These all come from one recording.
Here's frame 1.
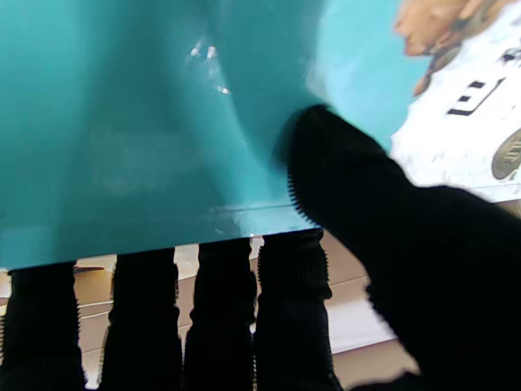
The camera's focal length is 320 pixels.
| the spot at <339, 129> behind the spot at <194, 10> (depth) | 26 mm |
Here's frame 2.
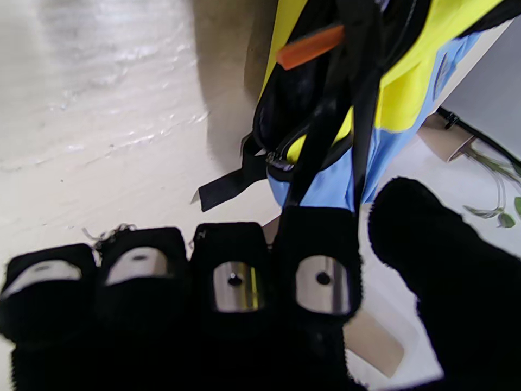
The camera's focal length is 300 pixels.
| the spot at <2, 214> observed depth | 143 mm |
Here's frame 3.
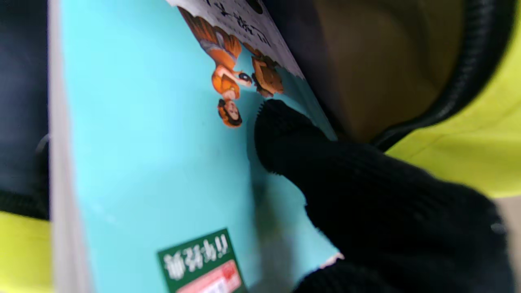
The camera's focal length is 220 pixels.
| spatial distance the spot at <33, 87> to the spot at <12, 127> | 23 mm |
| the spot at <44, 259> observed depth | 96 mm |
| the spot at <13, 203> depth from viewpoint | 96 mm |
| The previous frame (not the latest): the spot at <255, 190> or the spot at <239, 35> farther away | the spot at <255, 190> |
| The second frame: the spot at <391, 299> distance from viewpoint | 518 mm |
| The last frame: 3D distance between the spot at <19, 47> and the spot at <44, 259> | 106 mm |
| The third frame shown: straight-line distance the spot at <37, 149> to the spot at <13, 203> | 26 mm |
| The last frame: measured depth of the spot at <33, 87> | 112 mm |
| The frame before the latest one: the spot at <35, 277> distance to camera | 57 mm |
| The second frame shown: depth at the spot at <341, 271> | 64 mm |
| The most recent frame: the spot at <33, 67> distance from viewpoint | 114 mm |
